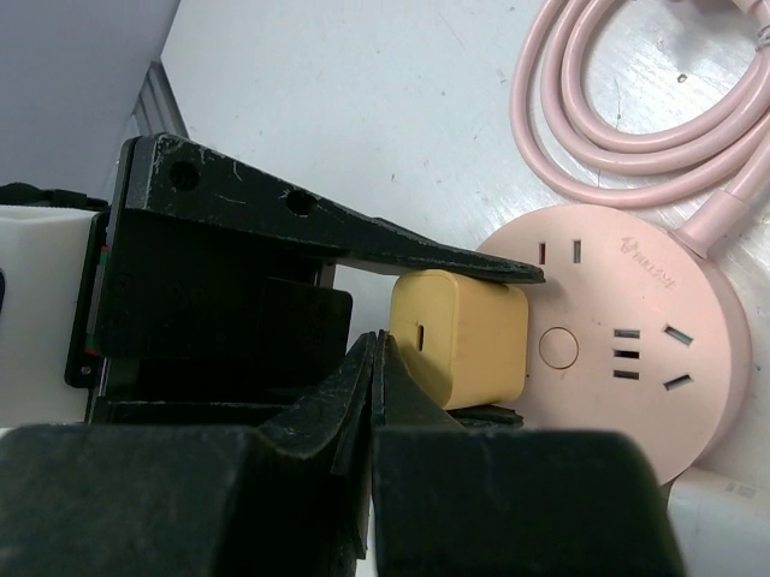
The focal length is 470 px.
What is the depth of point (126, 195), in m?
0.12
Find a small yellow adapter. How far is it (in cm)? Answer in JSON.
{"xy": [458, 327], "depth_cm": 13.7}
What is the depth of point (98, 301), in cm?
12.3
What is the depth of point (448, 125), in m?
0.24
